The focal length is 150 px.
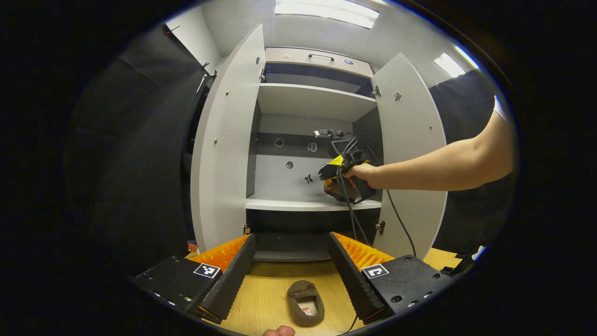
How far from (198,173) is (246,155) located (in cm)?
25.6

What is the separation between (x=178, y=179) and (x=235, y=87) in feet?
2.258

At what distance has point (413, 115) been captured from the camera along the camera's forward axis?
0.303m

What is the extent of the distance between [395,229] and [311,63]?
2.501 feet

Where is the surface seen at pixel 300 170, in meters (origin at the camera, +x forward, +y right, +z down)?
(0.693, 0.017, 0.001)

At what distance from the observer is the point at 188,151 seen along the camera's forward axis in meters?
0.702

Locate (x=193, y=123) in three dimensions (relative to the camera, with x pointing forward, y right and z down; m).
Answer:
(0.717, -0.641, -0.326)

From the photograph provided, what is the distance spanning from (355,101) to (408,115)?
9.60 inches

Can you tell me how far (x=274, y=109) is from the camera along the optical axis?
64.8 centimetres

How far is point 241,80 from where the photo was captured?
0.819 feet

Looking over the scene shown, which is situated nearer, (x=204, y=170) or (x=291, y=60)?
(x=204, y=170)

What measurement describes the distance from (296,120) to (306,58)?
1.141 ft

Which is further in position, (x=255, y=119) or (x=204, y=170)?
(x=255, y=119)

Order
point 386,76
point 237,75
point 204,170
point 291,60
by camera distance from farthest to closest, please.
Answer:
point 291,60, point 386,76, point 237,75, point 204,170

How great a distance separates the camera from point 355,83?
56.5cm

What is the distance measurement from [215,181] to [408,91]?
566 millimetres

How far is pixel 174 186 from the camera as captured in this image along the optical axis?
1.874ft

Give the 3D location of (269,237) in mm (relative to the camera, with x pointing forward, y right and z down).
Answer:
(547, -113, 311)

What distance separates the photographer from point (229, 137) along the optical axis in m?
0.254

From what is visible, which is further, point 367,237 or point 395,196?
point 367,237

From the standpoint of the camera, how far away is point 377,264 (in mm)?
67

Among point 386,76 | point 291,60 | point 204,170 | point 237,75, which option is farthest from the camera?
point 291,60

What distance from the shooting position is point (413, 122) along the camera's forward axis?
309mm
